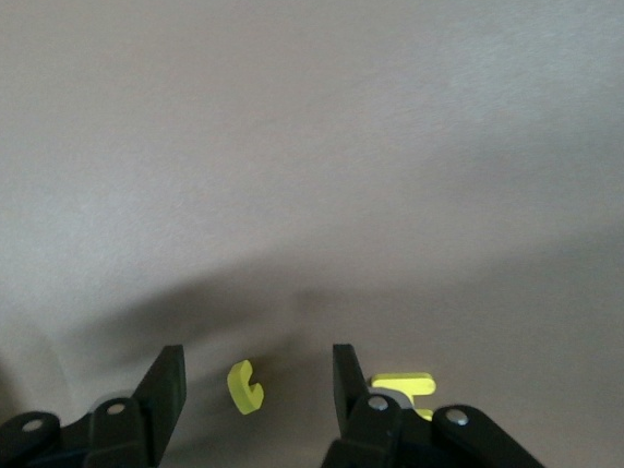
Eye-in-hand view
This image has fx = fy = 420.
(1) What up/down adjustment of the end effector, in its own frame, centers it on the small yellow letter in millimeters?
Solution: The small yellow letter is 42 millimeters down.
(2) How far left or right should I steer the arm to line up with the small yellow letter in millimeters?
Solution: Approximately 11 millimeters to the left.
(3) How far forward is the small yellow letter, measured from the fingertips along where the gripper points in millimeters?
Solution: Estimated 55 millimeters.
